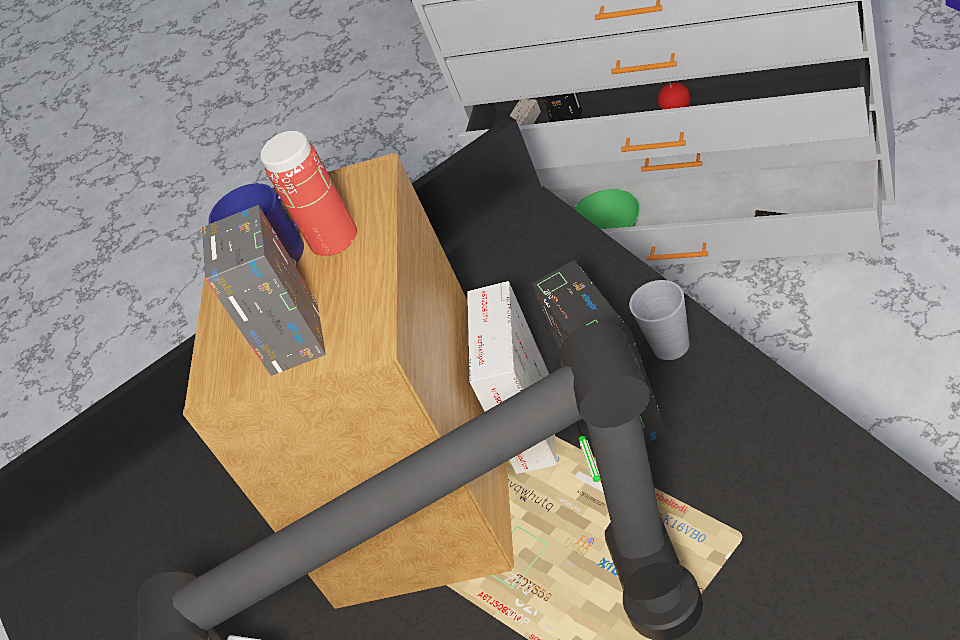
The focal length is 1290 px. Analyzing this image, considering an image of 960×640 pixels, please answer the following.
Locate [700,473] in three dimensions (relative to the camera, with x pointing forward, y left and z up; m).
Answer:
(1.685, -0.288, -0.200)

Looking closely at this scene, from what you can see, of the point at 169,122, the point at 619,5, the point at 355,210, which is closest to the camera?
the point at 355,210

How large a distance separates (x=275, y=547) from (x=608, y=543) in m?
0.40

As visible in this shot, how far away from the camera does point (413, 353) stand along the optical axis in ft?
4.76

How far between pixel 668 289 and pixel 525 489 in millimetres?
342

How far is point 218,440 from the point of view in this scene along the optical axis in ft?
4.79

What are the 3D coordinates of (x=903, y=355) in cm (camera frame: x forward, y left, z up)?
(248.1, -81.3, -6.8)

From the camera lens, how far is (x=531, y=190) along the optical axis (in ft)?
7.23

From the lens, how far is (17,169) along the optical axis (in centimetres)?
396.6

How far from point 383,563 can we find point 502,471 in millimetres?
213

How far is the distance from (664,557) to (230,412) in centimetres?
50.8

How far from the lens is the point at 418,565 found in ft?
5.44

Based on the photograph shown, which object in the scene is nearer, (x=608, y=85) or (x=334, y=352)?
(x=334, y=352)

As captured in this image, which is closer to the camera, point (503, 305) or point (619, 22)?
point (503, 305)

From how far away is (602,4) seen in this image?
8.163 ft

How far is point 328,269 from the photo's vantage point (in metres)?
1.51

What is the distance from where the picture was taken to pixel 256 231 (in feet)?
4.38
